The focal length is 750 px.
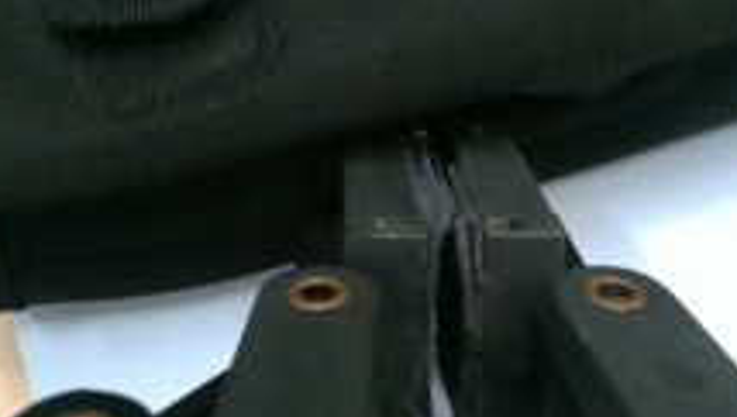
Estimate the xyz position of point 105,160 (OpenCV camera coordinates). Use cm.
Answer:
(-3.0, -0.6, 8.5)

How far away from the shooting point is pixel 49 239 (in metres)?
0.097

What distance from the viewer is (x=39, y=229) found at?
96mm

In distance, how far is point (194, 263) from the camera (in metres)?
0.102

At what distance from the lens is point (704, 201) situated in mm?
106

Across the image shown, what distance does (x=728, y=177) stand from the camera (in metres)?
0.108

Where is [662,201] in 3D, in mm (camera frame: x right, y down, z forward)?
(42, -1, 107)

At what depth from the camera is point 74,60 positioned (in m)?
0.088

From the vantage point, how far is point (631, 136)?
0.113 metres

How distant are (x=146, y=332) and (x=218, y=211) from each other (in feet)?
0.062

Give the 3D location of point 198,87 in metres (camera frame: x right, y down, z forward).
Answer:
(-0.020, -0.014, 0.086)

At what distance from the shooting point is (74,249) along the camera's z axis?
9.8 cm

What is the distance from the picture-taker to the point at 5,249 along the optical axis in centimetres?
9.7
